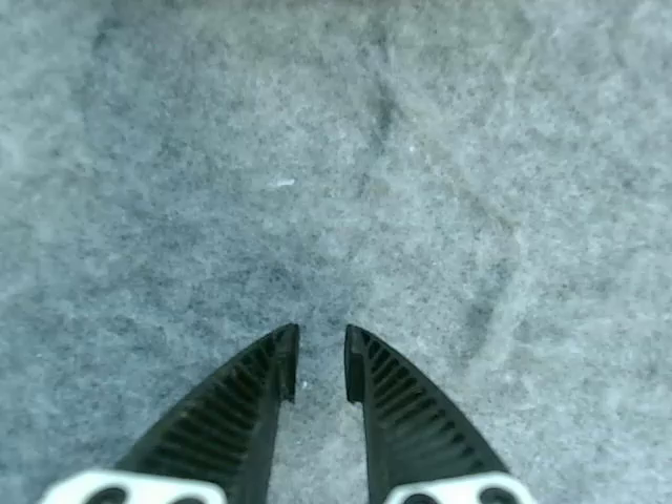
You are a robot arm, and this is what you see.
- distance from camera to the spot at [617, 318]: 140 mm.
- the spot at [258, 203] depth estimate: 138 mm.
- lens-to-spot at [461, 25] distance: 148 mm.
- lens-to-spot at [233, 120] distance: 141 mm.
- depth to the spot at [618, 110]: 148 mm.
